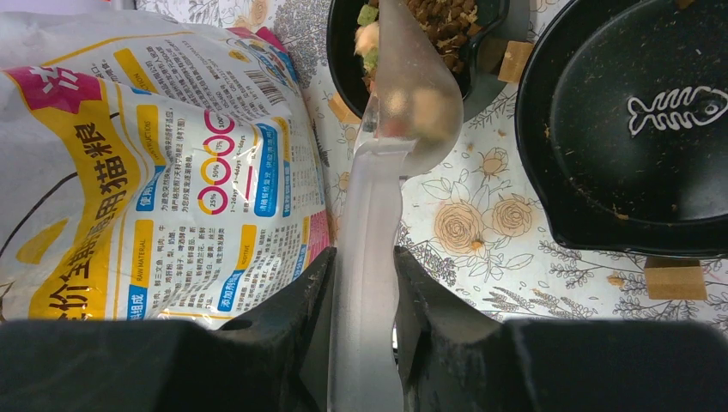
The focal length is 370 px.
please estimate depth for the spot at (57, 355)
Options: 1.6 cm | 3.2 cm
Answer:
3.2 cm
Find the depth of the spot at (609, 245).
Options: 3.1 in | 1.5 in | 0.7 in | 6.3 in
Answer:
6.3 in
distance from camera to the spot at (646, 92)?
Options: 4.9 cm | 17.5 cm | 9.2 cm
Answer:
17.5 cm
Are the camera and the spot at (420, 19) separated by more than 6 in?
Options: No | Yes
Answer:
Yes
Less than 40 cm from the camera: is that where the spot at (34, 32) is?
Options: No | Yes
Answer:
Yes
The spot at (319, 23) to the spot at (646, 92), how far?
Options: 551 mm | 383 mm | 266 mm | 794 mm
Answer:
266 mm
